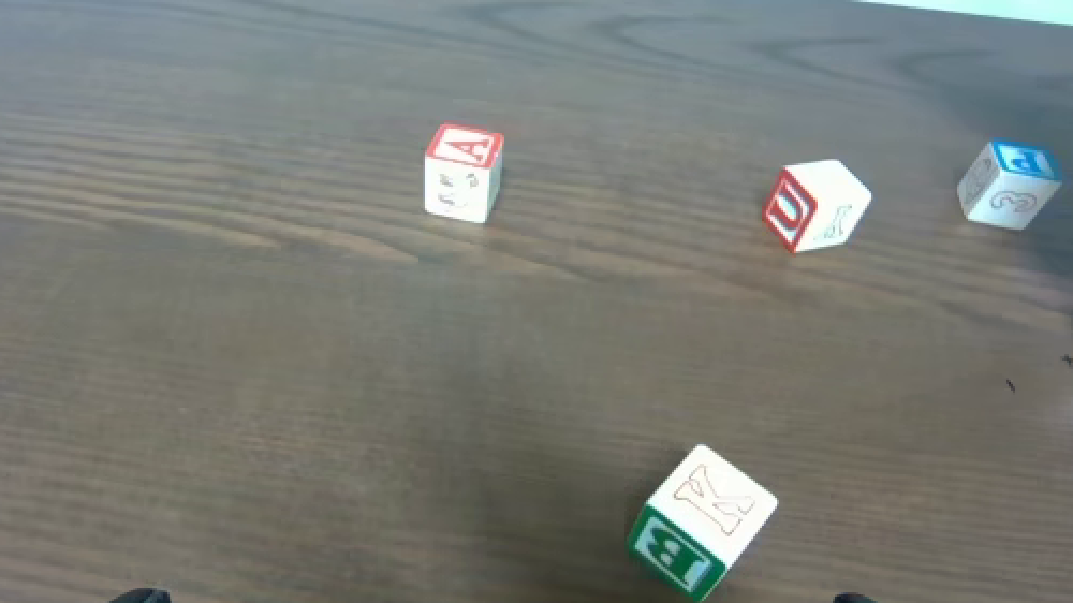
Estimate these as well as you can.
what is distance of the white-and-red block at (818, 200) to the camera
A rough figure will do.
12 inches
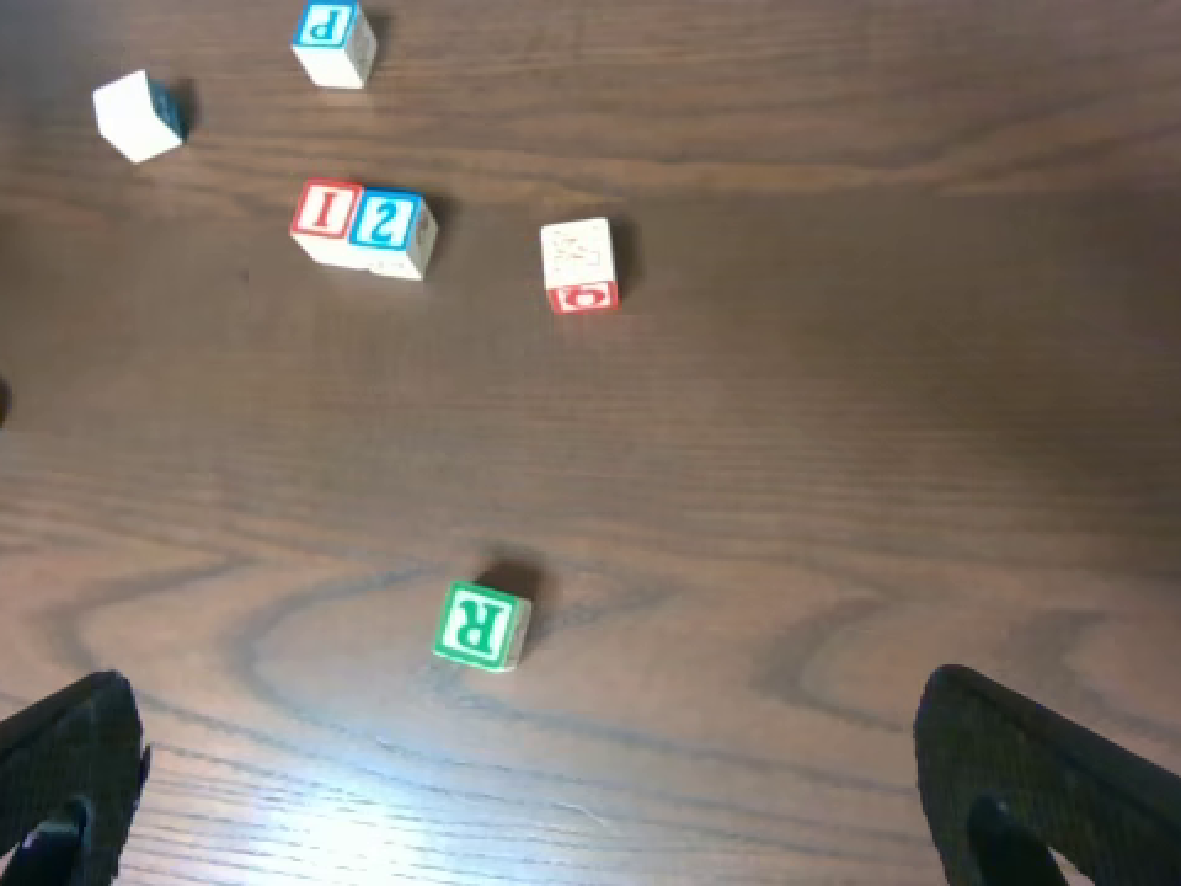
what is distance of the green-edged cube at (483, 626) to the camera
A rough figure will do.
12 inches
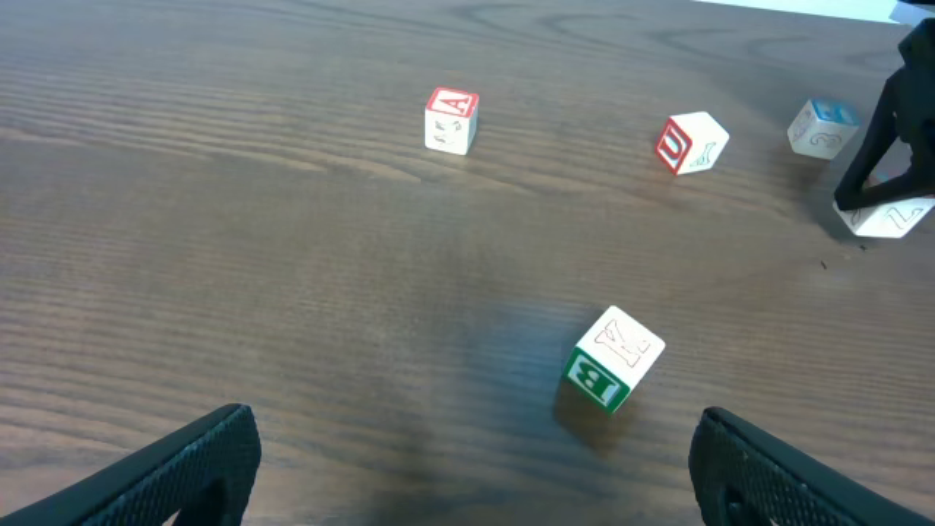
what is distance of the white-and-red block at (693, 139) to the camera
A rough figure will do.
12 inches
